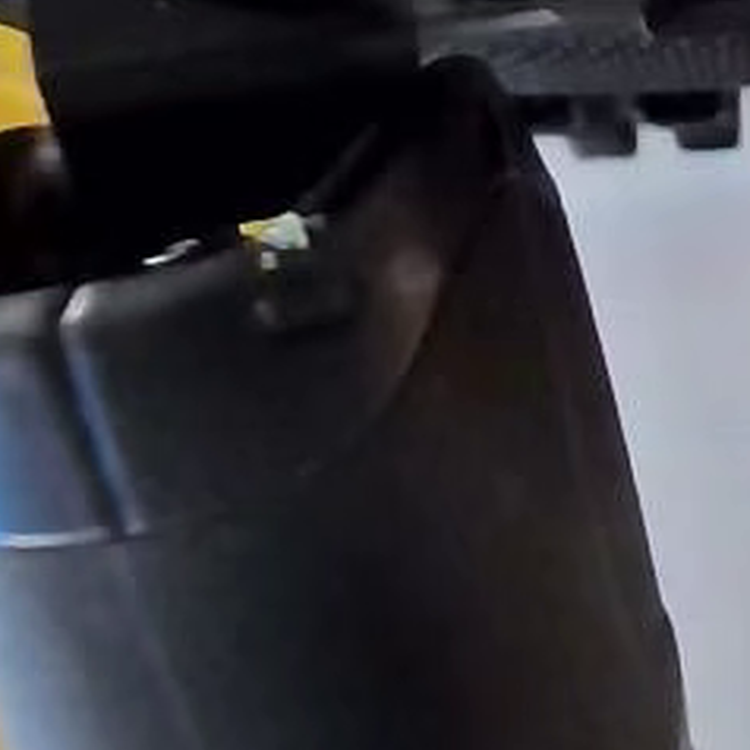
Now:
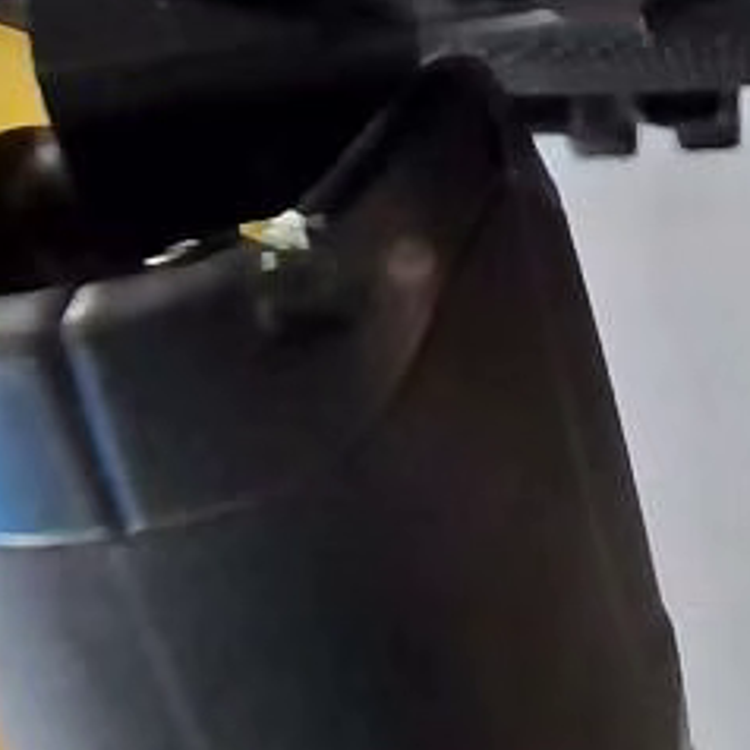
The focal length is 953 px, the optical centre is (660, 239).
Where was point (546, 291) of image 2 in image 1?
on the gripper
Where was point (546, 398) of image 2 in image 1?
on the gripper
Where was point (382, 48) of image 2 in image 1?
on the gripper
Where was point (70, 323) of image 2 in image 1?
on the gripper
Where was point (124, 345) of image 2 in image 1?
on the gripper
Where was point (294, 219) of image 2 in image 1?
on the gripper
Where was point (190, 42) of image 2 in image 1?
on the gripper
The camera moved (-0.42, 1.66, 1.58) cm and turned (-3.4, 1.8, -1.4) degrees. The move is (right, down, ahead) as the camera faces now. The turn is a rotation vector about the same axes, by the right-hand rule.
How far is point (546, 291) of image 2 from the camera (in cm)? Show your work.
Same point in image 1: it moves with the camera, so can't triangulate
Estimated depth ≈ 7.2 cm
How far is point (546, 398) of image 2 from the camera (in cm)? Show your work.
Same point in image 1: it moves with the camera, so can't triangulate
Estimated depth ≈ 7.1 cm
